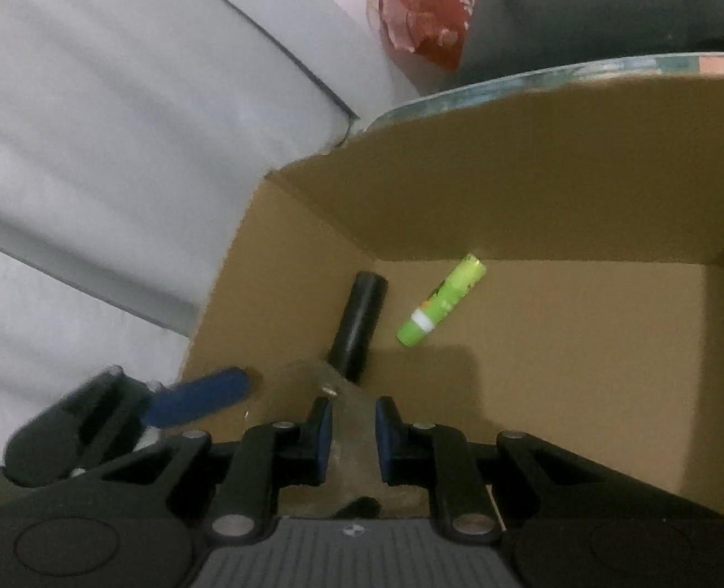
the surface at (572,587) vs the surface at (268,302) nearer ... the surface at (572,587)
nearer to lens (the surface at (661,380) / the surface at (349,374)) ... the surface at (661,380)
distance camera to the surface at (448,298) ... 9 inches
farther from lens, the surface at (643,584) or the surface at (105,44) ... the surface at (105,44)
